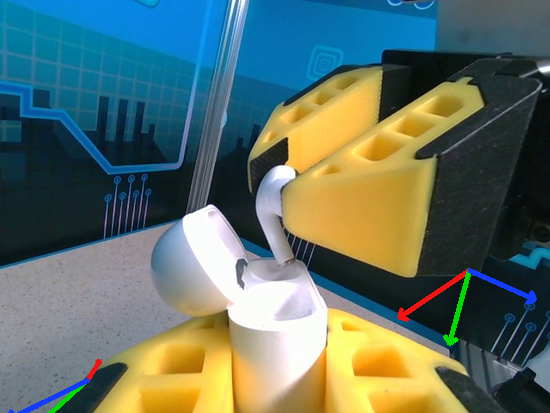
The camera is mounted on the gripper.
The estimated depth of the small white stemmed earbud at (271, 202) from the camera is 99 mm.
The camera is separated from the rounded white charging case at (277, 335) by 62 mm.
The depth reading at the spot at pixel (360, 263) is 783 mm.
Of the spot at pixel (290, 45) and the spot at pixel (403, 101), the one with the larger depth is the spot at pixel (290, 45).
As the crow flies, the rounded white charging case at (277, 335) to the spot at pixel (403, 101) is 110 mm.
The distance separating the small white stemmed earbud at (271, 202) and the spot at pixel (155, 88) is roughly 717 mm.
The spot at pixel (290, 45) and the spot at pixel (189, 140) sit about 342 mm from each other.
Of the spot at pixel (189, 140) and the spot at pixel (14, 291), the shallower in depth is the spot at pixel (14, 291).
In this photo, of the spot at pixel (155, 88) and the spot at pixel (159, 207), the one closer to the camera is the spot at pixel (155, 88).
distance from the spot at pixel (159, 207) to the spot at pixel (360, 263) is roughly 521 mm
